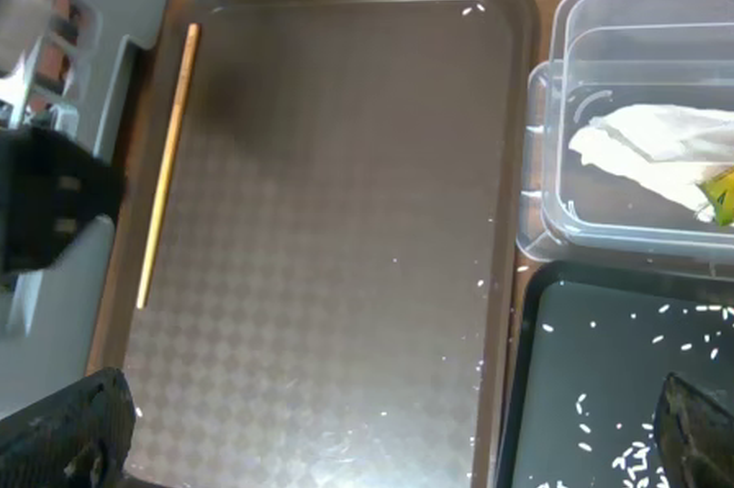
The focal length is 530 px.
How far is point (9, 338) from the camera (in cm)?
36.1
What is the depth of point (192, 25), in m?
0.45
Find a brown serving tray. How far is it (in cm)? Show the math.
Location: (317, 347)
Opposite edges: (163, 229), (511, 260)
Size in pixels = √((511 - 163)² + (260 - 229)²) = 349 px
Physical size ≈ 26.9 cm
Distance = focal length × physical size / size in pixels = 530 × 26.9 / 349 = 40.9 cm
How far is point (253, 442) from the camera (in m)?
0.37
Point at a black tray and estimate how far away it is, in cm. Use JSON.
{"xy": [605, 362], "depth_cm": 32.9}
